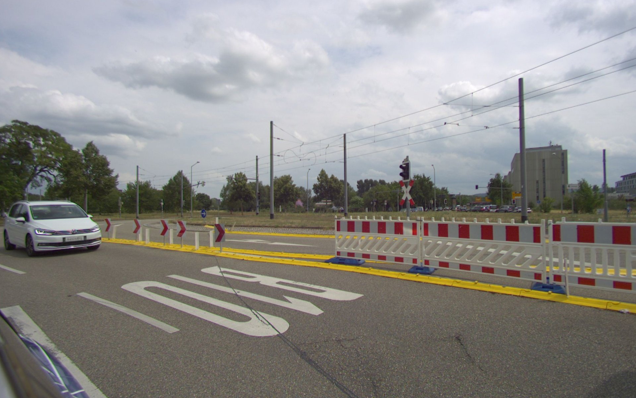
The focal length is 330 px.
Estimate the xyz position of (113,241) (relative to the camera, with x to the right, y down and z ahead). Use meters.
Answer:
(-7.70, 1.56, 12.39)

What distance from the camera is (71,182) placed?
149 ft

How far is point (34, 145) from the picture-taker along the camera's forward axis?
50.6m

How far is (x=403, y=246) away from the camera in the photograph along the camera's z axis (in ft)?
31.6

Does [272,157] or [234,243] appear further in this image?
[272,157]

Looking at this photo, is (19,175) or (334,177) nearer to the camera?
(19,175)

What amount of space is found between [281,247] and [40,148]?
52383mm

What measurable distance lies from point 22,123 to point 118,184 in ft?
45.8

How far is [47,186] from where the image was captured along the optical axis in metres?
50.9

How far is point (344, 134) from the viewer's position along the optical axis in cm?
3513

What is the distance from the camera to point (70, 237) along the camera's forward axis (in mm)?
10151

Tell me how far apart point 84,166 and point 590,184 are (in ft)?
280

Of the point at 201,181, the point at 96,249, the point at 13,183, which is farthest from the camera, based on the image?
the point at 201,181

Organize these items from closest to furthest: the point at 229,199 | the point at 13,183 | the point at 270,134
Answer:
1. the point at 270,134
2. the point at 13,183
3. the point at 229,199

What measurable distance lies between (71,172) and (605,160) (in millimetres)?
56356

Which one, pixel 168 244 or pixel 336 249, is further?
pixel 168 244

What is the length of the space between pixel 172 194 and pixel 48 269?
69.2m

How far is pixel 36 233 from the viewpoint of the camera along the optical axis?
966 cm

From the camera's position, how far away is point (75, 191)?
4570cm

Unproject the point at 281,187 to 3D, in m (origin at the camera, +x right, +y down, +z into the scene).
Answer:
(-8.43, -2.63, 76.02)

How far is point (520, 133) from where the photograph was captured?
20308 millimetres

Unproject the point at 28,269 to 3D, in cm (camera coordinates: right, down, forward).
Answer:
(-642, 151, 727)

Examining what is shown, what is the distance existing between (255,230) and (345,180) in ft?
67.4
